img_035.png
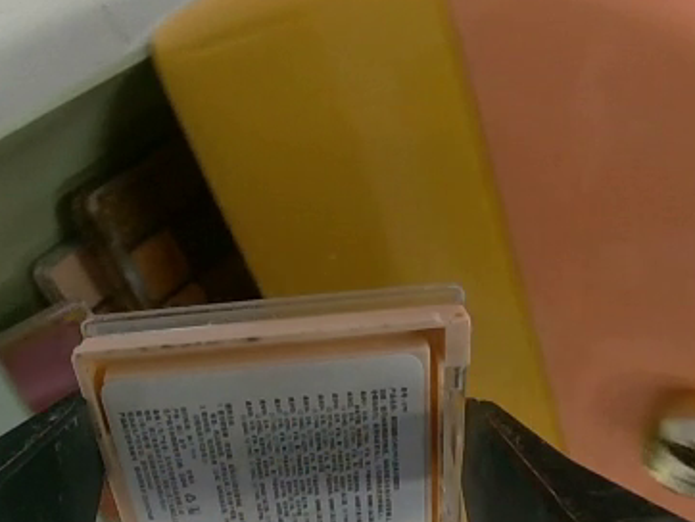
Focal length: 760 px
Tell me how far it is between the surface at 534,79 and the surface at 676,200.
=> Around 35 mm.
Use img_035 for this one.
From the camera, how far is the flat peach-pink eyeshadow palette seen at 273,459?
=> Around 141 mm.
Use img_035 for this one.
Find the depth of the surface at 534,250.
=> Around 163 mm.
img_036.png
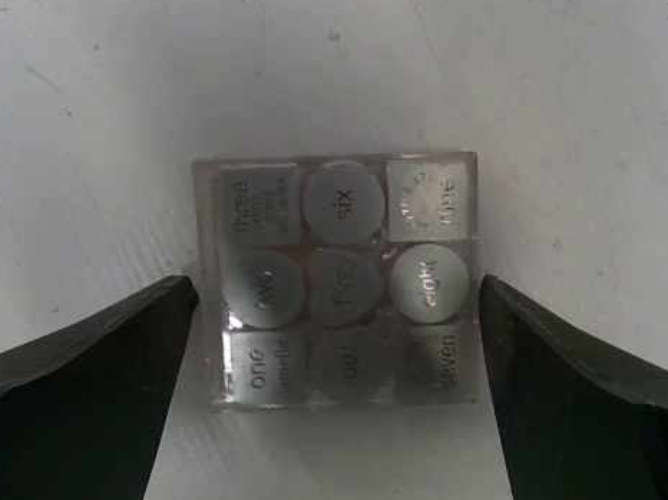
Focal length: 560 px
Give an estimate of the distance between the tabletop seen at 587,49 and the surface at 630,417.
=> Around 104 mm.
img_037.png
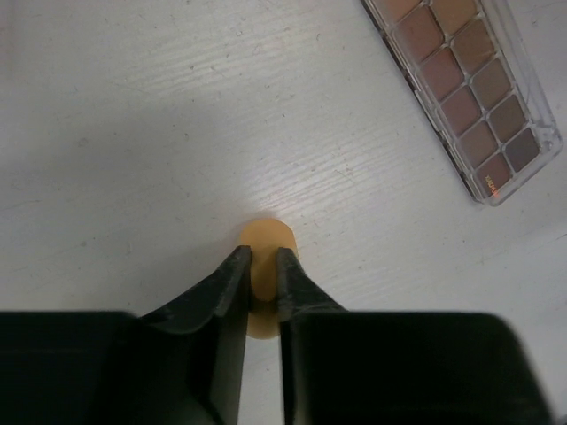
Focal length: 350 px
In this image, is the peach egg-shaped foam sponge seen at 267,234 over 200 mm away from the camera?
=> No.
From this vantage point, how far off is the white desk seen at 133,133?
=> Around 144 mm.
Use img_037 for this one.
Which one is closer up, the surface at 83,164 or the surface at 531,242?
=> The surface at 83,164.
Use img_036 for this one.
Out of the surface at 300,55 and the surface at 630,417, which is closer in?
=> The surface at 630,417.
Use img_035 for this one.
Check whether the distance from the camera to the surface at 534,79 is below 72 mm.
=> No.
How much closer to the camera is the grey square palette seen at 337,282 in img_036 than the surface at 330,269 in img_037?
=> 47 mm.
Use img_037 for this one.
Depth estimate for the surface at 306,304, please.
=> Around 85 mm.
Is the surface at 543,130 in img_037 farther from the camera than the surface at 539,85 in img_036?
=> Yes.
